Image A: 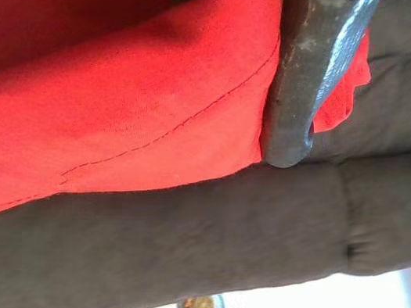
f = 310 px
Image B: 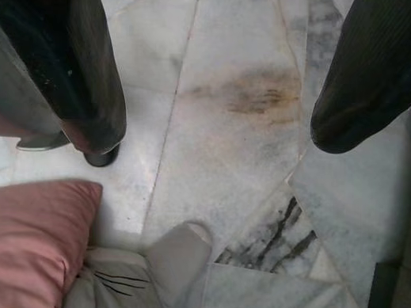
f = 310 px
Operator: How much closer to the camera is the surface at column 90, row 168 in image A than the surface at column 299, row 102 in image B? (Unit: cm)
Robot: 57.8 centimetres
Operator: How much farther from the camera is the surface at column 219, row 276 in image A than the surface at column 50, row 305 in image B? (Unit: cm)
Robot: 11.1 centimetres
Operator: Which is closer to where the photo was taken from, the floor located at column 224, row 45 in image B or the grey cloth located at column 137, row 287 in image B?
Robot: the grey cloth
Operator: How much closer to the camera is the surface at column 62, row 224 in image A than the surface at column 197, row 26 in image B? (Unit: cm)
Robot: 16.4 centimetres
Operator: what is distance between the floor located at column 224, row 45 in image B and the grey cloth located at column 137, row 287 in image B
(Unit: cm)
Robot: about 47.7 centimetres
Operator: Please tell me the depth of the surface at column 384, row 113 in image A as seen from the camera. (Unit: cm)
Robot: about 57.6 centimetres
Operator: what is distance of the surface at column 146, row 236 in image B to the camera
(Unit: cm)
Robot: about 60.1 centimetres
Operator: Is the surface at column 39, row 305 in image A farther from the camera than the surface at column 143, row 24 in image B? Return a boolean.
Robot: false
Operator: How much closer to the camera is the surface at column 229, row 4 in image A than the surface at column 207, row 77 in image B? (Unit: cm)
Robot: 57.3 centimetres
